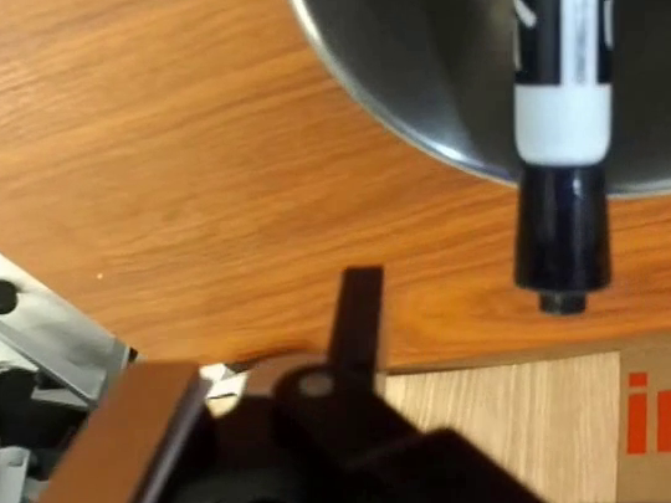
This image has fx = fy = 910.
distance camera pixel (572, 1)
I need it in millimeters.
141 millimeters
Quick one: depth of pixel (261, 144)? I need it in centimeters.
30 centimeters
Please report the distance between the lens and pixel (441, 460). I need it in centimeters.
10 centimeters
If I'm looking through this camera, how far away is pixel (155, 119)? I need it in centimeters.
30 centimeters
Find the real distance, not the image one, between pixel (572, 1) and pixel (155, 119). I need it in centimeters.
18 centimeters
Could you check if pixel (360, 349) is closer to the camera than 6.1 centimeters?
nope
